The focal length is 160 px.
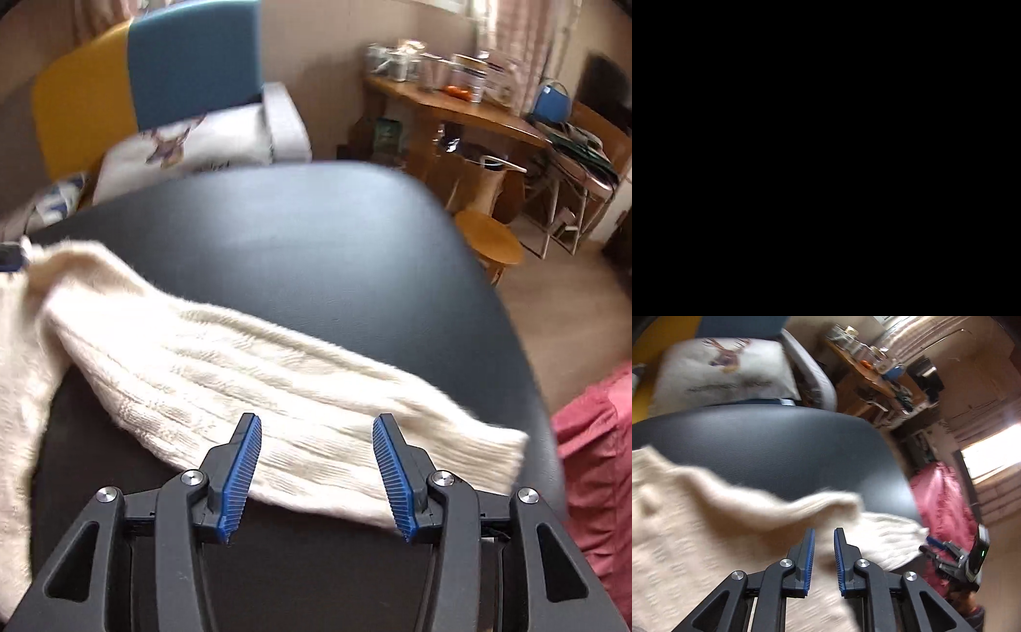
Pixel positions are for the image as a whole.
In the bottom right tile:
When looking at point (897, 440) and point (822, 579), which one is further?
point (897, 440)

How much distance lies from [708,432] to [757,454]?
0.08 meters

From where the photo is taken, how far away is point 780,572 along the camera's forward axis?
6.6cm

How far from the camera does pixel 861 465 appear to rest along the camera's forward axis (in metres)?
0.36

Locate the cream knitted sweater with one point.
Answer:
(680,529)

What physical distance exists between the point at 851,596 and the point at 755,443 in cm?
22.0

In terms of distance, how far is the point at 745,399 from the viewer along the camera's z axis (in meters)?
0.43

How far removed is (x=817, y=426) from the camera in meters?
0.32

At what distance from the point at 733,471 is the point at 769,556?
4.42 inches

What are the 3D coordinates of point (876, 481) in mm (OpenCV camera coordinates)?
(120, 17, 373)

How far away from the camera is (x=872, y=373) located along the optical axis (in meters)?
0.93

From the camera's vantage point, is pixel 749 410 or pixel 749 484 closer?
pixel 749 484

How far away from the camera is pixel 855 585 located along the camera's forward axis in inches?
2.52

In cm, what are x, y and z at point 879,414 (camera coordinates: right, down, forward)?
(51.5, -58.2, 142.4)

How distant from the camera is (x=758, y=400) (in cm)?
46.9

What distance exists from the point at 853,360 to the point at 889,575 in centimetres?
104.7

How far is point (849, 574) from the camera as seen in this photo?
7.0 centimetres

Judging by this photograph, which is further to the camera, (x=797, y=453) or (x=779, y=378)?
(x=779, y=378)
